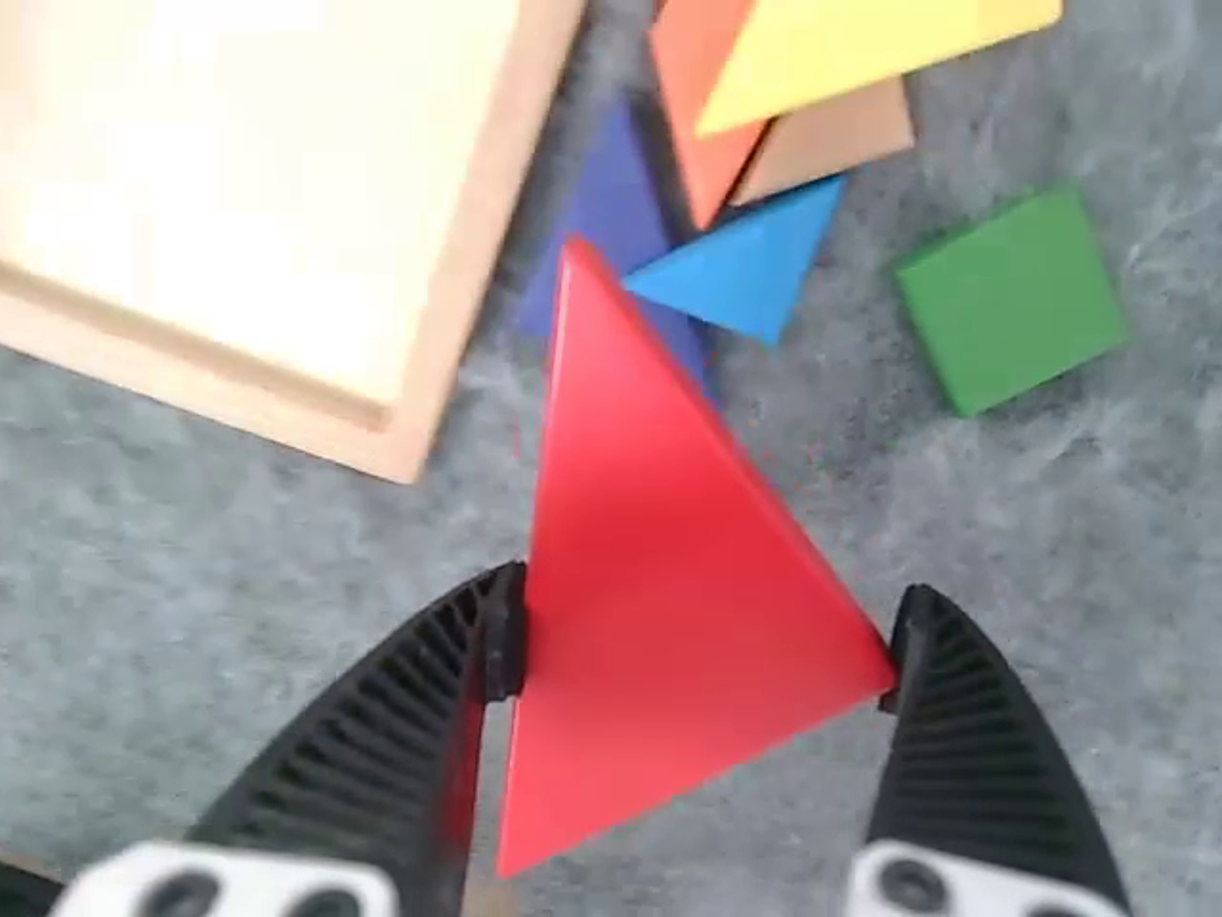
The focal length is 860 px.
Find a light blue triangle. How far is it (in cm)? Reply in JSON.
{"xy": [747, 268], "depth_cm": 16.1}
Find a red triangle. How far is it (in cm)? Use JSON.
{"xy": [669, 593], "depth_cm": 11.2}
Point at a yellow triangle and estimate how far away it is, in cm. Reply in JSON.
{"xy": [862, 37], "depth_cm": 14.1}
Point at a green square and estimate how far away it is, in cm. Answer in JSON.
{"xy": [1009, 295], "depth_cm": 16.8}
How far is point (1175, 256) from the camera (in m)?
0.171
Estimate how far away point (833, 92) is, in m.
0.142
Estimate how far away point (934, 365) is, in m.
0.178
